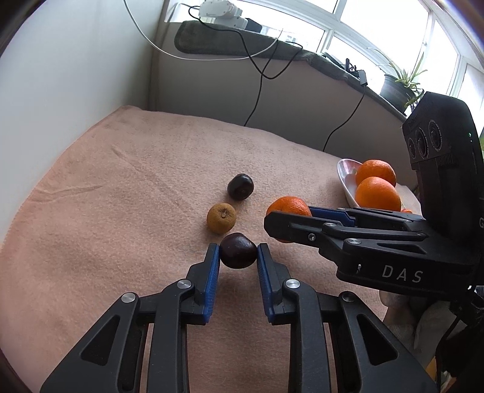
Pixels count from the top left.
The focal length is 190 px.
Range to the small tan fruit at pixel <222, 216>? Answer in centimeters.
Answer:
15.0
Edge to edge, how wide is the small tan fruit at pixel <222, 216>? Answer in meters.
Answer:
0.024
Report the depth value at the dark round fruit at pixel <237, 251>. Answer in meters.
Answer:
0.115
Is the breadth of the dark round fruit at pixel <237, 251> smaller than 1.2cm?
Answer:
no
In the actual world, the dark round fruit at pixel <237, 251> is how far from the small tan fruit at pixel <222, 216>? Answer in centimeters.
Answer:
4.2
